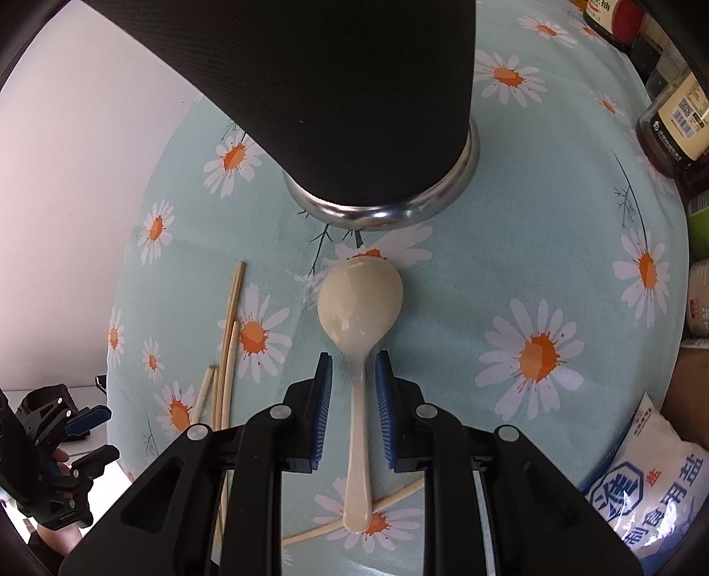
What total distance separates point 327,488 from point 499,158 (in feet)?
0.694

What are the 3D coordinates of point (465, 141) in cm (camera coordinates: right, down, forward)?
(5.7, -7.6, 11.2)

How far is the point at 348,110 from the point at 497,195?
9.5 centimetres

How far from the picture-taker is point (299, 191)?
14.2cm

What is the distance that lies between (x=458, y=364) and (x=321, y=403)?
0.067 m

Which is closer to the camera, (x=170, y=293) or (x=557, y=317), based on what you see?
(x=557, y=317)

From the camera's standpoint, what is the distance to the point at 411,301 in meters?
0.128

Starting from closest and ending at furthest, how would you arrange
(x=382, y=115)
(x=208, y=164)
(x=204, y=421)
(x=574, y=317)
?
(x=382, y=115) < (x=574, y=317) < (x=204, y=421) < (x=208, y=164)

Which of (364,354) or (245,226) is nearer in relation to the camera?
(364,354)

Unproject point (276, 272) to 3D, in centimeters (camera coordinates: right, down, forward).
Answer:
(-4.3, -1.2, 15.0)

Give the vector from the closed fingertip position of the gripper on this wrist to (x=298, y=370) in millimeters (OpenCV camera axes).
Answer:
(-29, 4, 11)

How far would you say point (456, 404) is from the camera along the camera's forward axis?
0.116 meters

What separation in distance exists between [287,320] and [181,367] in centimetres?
10.1

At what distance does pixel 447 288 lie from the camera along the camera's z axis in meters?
0.123

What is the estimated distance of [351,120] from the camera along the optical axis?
6.7 cm

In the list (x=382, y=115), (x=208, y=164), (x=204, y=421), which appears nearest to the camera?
(x=382, y=115)

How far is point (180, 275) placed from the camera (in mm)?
175

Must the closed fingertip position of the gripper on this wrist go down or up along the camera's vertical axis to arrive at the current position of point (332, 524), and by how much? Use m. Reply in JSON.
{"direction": "down", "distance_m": 0.109}

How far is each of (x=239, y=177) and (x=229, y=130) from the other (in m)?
0.059

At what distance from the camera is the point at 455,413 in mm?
116

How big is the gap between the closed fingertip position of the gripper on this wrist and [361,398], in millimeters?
15

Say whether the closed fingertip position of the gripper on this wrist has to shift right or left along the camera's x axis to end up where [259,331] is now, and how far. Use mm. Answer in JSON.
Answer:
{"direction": "left", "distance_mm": 54}

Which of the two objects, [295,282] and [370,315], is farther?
[295,282]

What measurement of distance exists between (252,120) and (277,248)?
3.40 inches

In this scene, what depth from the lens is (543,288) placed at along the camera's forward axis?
10.9 centimetres

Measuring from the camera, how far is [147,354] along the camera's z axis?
182mm

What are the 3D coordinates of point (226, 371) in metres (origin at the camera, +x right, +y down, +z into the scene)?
(-0.078, 0.049, 0.152)
